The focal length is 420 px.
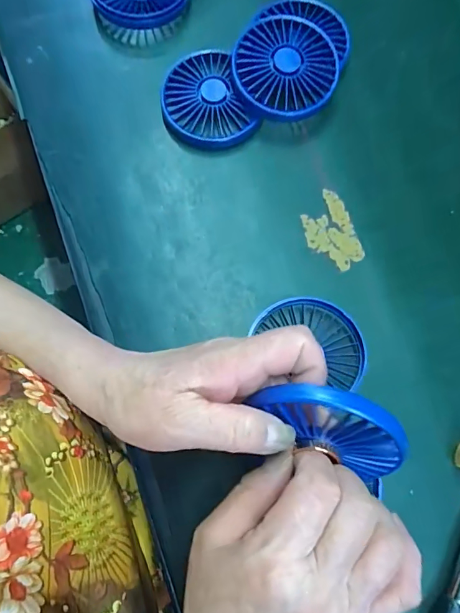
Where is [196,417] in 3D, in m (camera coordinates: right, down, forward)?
(-0.015, 0.052, 0.182)

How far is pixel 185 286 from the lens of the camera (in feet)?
1.121

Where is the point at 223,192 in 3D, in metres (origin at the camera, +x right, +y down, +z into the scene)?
(-0.006, -0.090, 0.369)

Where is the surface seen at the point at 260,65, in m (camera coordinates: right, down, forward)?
(0.024, -0.192, 0.383)

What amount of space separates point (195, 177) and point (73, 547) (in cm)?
29.4

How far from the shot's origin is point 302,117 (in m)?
0.382

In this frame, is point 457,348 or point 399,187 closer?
point 457,348

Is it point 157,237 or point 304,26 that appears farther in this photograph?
point 304,26

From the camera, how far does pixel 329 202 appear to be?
369 mm

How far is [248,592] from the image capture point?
0.524ft

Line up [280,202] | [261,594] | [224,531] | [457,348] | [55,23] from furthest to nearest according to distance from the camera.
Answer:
[55,23], [280,202], [457,348], [224,531], [261,594]

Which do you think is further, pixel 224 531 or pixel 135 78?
pixel 135 78

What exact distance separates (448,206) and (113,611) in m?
0.381

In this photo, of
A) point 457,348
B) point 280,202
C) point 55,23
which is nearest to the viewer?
point 457,348

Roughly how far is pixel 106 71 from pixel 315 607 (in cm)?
43.7

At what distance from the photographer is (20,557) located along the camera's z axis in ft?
0.555

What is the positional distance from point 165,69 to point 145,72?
0.063ft

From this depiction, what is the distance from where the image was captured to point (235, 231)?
356 mm

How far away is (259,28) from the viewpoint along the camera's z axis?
38.9cm

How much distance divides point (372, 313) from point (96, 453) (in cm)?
23.5

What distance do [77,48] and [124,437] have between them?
369mm

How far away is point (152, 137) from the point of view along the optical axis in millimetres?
384

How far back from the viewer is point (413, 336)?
0.337 metres
